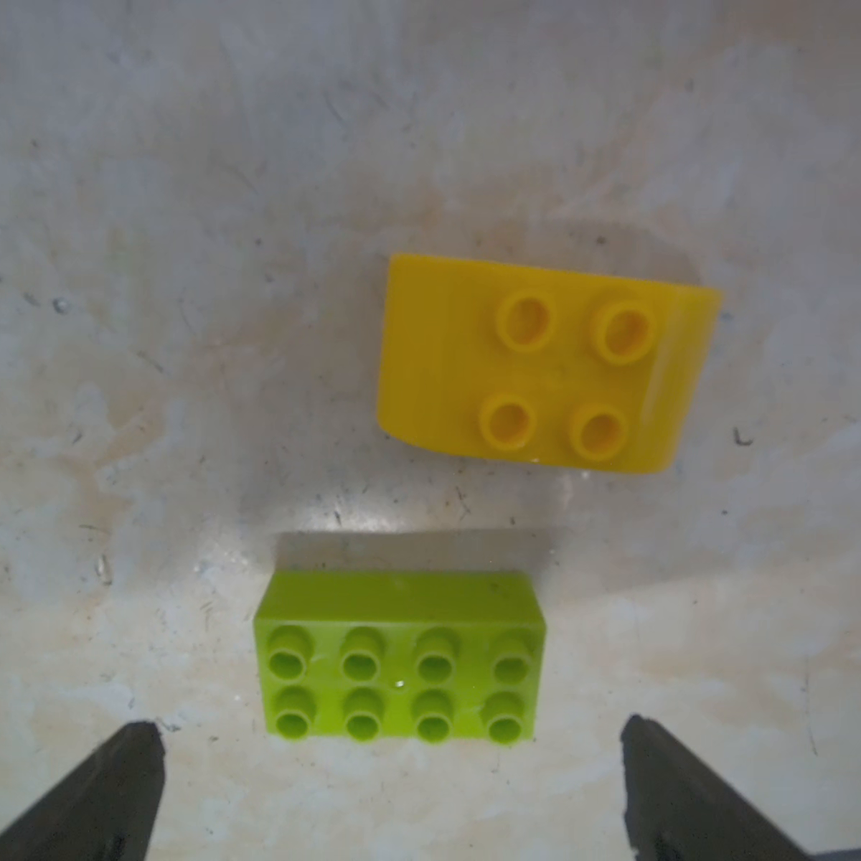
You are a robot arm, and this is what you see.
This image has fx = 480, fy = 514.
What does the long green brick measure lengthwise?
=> 0.059m
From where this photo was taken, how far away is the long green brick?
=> 0.103m
